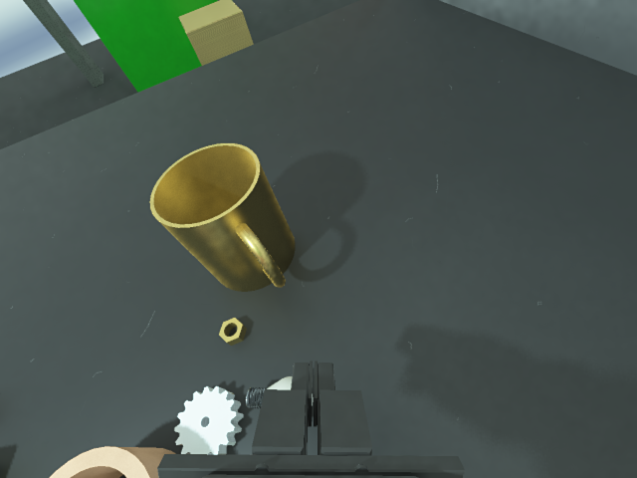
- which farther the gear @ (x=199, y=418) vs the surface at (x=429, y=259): The surface at (x=429, y=259)
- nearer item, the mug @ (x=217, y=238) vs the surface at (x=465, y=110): The mug @ (x=217, y=238)
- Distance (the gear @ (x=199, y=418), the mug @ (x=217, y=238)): 13 centimetres
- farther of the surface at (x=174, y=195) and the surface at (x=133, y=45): The surface at (x=133, y=45)
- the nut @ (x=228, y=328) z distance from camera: 27 centimetres
